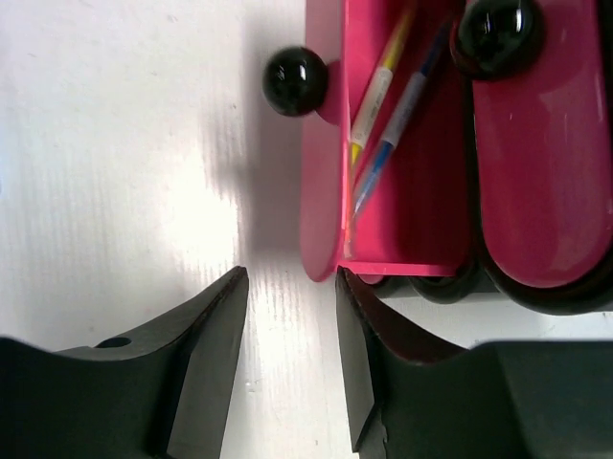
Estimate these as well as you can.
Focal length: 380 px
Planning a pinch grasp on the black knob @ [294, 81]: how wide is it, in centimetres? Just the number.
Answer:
2.8
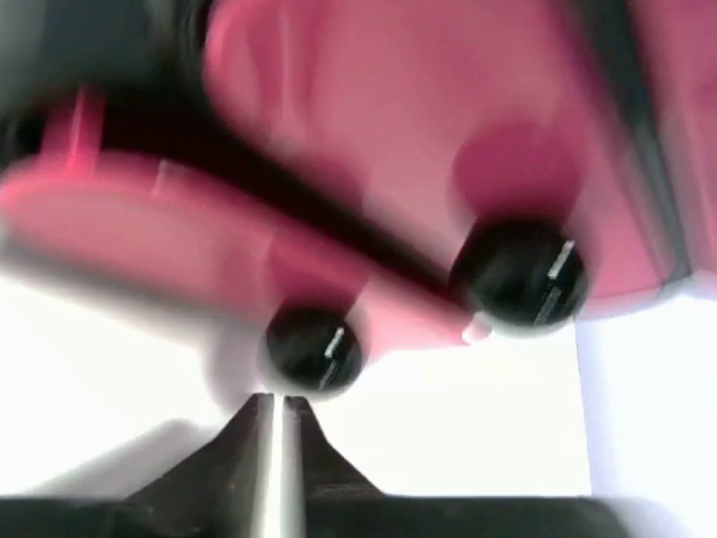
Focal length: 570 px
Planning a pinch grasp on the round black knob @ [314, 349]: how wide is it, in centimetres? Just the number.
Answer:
2.7
